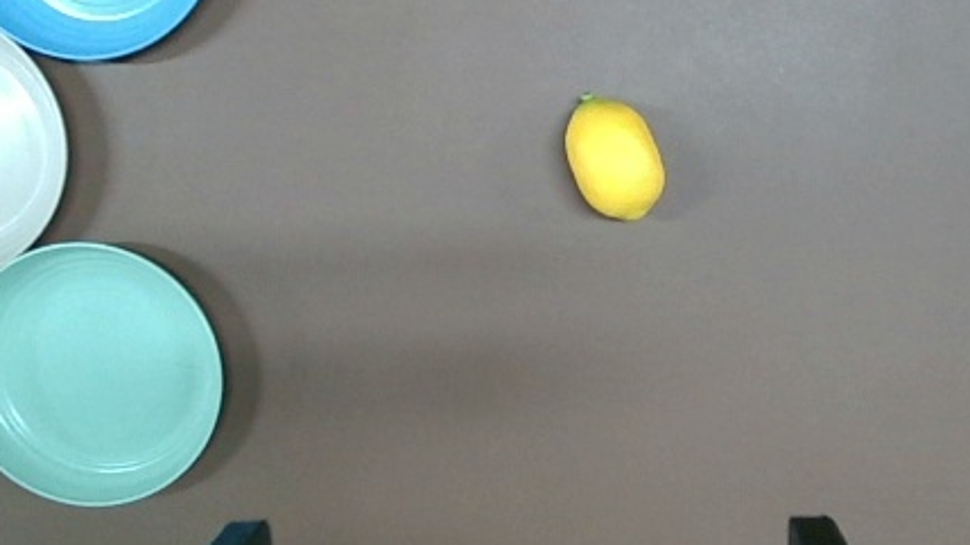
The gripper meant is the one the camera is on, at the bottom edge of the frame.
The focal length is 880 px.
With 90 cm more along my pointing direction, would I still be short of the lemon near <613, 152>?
No
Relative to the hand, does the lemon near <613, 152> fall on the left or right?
Right
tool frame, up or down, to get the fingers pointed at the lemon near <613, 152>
Up
